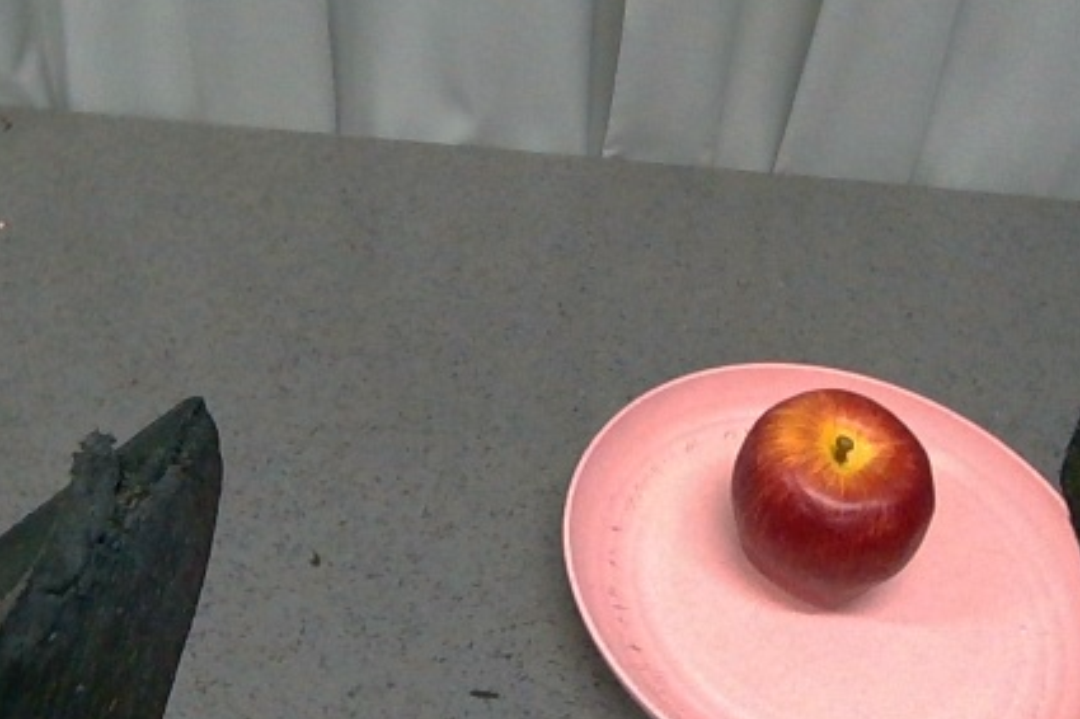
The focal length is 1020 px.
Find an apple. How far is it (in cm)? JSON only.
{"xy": [832, 476], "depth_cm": 39.4}
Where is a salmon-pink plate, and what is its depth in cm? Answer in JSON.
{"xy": [938, 705], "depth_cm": 38.7}
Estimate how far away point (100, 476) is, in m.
0.084
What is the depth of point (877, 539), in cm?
38.5
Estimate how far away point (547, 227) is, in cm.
66.7
